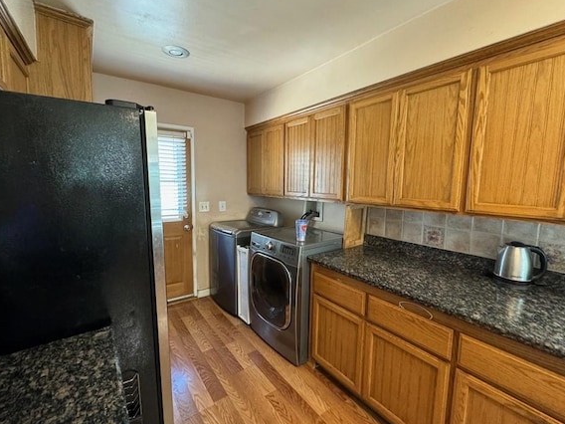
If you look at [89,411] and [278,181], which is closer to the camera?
[89,411]

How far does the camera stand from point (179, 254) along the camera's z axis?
3.02 meters

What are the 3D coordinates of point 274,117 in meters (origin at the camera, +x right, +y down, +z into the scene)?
(-0.09, -0.99, 2.72)

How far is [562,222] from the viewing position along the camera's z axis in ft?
3.79

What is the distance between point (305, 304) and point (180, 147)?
213 cm

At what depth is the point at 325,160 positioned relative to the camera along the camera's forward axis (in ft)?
7.13

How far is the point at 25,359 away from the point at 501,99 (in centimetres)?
216

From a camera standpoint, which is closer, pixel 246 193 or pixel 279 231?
pixel 279 231

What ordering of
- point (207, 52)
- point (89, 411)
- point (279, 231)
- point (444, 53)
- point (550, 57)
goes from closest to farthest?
point (89, 411) → point (550, 57) → point (444, 53) → point (207, 52) → point (279, 231)

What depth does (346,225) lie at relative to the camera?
2147 millimetres

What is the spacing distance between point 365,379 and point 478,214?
1.17 meters

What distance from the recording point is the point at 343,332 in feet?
5.78

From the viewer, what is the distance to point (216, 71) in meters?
2.27

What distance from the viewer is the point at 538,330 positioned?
1.02 metres

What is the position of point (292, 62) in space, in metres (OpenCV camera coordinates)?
(0.08, -1.21, 2.09)

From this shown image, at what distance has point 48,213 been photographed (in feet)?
2.77

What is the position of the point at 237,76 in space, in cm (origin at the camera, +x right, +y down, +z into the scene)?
(-42, -125, 238)

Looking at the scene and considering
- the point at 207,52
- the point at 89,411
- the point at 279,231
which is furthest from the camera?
the point at 279,231

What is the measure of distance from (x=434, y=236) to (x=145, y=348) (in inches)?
73.5

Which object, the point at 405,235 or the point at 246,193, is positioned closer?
the point at 405,235

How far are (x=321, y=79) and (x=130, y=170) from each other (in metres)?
1.74

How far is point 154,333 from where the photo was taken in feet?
3.49

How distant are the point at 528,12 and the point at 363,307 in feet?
5.35
